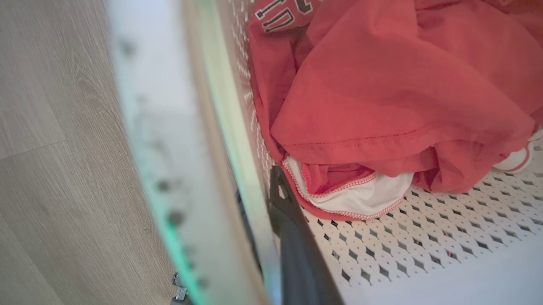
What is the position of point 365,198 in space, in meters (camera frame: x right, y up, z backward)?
(0.073, -0.040, -0.156)

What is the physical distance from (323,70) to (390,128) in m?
0.057

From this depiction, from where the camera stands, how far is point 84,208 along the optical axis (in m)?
0.390

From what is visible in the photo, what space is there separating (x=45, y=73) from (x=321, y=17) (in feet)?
1.525

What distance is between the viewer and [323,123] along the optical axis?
130 millimetres

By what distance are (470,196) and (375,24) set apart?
168mm

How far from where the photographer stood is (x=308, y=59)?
0.112 meters

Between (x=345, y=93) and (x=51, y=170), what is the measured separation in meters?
0.512

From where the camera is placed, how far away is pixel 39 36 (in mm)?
319

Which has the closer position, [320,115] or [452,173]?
[320,115]

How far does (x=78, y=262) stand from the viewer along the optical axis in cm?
41.5

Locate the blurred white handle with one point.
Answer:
[153, 126]

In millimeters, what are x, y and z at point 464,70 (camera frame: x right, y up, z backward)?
(97, 37, -99)

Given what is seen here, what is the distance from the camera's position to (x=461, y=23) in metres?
0.119

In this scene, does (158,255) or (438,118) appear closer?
(438,118)

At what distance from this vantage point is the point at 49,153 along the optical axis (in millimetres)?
358

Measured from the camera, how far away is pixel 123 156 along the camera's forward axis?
379 millimetres

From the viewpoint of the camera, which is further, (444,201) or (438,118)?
(444,201)

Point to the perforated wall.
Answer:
(424, 237)
